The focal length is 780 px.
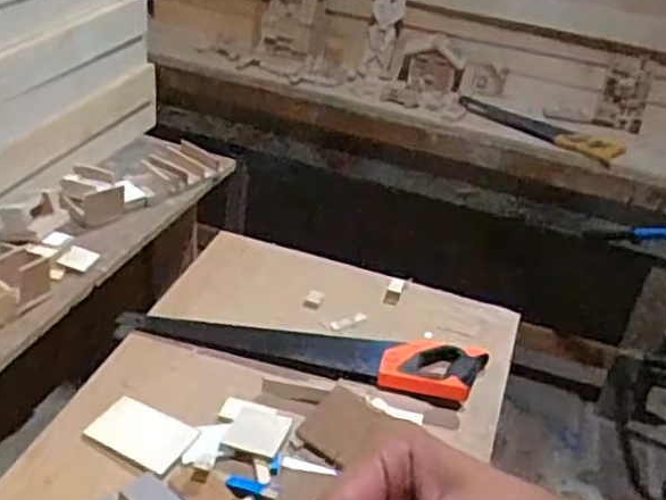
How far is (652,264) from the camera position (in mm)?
1880

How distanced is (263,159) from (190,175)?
2.263ft

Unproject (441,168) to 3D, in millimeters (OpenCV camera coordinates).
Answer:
(269, -202, 1935)

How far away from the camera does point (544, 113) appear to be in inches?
81.42

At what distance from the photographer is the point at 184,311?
115.6 cm

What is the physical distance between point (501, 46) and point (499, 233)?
0.56 meters

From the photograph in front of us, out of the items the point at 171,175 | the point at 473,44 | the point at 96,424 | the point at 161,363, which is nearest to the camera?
the point at 96,424

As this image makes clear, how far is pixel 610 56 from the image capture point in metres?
2.00

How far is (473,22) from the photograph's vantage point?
219.6 cm

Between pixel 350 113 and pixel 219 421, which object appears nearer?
pixel 219 421

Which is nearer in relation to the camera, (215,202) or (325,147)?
(325,147)

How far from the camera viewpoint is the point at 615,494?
1967 mm

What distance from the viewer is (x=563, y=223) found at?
186.6cm

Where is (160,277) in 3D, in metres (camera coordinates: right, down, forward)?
(-0.404, 0.065, 1.815)

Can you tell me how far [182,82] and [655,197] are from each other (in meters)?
1.21

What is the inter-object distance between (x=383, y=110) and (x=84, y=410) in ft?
4.23

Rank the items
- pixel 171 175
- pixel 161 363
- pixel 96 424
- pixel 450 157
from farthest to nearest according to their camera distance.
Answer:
pixel 450 157
pixel 171 175
pixel 161 363
pixel 96 424

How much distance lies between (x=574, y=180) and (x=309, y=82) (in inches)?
30.02

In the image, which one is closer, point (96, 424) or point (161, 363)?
point (96, 424)

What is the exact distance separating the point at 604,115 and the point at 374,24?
0.68m

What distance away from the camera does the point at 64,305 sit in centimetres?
112.1

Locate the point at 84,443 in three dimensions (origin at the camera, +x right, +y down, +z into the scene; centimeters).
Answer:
(-29.9, 23.3, 93.0)

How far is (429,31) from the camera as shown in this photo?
86.99 inches
